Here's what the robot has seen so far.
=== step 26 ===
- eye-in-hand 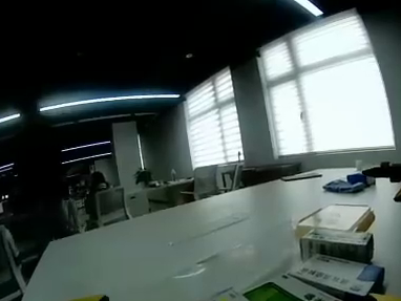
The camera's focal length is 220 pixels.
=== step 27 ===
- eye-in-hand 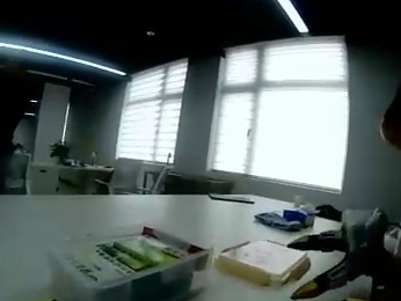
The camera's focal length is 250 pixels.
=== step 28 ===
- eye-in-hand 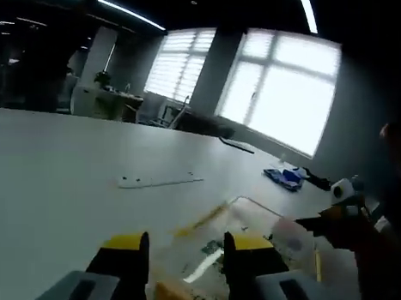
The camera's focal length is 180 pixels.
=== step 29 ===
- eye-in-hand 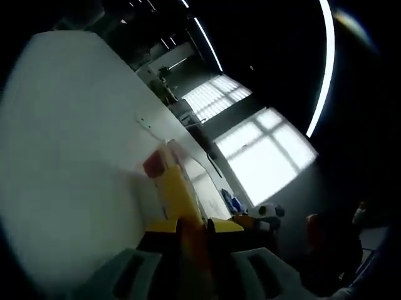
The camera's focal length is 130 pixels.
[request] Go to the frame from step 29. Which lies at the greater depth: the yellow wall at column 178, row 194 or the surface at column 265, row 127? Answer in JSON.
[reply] {"result": "surface at column 265, row 127"}
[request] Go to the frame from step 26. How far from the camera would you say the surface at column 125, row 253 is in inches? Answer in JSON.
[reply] {"result_in": 22.9}
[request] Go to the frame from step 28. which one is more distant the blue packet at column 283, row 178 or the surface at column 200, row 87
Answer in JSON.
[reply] {"result": "surface at column 200, row 87"}
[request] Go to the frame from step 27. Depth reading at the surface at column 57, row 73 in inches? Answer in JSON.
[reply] {"result_in": 186.6}
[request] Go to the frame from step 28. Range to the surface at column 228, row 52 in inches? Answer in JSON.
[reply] {"result_in": 113.6}
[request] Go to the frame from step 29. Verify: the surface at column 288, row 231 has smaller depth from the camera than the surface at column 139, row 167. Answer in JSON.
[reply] {"result": false}
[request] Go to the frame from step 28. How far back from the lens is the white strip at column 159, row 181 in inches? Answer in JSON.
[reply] {"result_in": 18.0}
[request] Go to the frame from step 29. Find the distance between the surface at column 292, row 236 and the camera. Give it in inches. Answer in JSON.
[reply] {"result_in": 60.2}
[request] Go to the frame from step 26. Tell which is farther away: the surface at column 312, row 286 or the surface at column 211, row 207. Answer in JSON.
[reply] {"result": "surface at column 211, row 207"}
